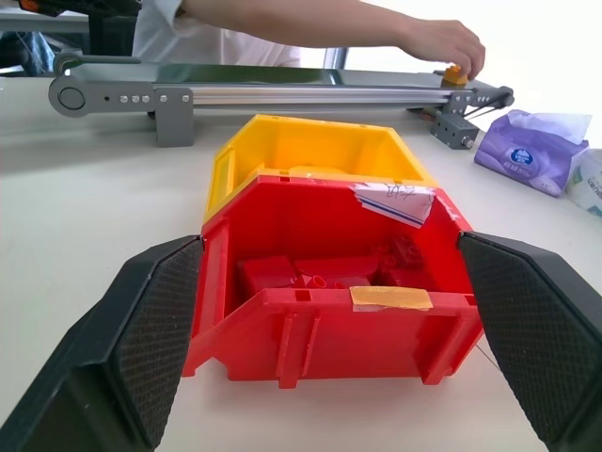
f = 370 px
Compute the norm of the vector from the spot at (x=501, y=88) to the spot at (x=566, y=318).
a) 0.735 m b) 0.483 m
a
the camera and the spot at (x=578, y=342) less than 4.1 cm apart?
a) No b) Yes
a
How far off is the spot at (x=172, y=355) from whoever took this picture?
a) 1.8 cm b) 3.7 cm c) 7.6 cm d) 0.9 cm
c
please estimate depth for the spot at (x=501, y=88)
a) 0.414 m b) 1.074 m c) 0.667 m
c
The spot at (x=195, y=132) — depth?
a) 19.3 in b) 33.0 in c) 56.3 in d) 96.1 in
a
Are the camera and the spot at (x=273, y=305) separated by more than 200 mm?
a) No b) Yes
a
